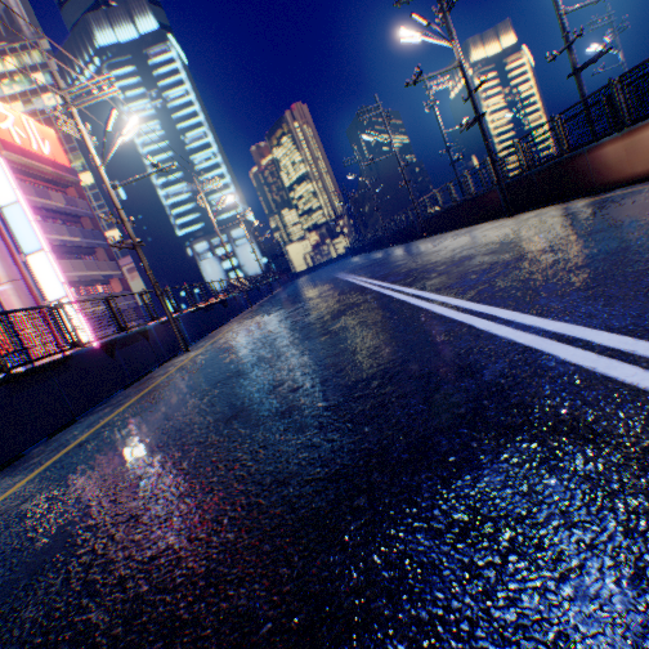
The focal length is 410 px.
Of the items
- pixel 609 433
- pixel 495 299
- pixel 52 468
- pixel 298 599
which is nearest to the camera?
pixel 298 599

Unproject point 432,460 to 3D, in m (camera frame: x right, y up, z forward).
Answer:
(0.55, -0.69, 2.06)

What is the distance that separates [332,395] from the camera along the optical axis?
368 centimetres

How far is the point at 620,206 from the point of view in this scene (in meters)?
7.43

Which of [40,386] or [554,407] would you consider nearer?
[554,407]

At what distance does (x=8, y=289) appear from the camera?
28.1 m

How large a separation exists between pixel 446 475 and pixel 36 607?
2288 mm

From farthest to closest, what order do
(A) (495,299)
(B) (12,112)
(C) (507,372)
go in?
(B) (12,112), (A) (495,299), (C) (507,372)

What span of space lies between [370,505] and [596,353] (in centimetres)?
165

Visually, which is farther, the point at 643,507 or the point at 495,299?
the point at 495,299

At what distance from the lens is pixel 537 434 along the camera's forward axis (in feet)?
6.19

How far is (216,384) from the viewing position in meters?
6.54

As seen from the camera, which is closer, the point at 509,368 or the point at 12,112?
the point at 509,368

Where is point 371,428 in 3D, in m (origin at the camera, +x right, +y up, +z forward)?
(0.32, -0.68, 2.71)

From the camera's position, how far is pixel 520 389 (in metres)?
2.36

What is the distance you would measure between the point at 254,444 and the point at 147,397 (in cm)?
568

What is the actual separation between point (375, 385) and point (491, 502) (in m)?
1.90

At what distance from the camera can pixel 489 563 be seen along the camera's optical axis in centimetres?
135

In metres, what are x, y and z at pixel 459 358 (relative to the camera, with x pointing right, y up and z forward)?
(1.10, -0.28, 3.27)

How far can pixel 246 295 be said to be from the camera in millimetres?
30361

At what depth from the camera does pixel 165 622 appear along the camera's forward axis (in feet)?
5.81

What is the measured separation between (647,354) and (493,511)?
1.37m

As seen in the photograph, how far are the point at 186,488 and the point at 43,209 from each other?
41397 millimetres
